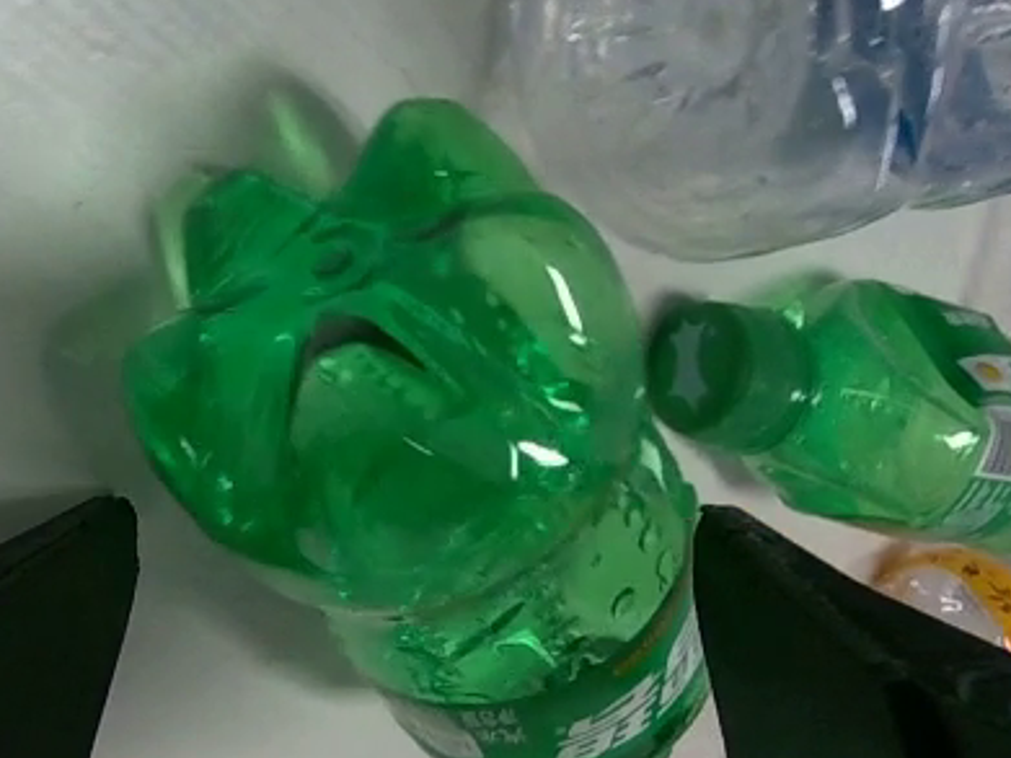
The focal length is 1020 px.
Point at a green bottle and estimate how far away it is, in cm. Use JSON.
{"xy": [389, 397], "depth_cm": 10.8}
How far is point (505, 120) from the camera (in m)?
0.168
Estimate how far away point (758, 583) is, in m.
0.117
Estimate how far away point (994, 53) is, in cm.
14.6
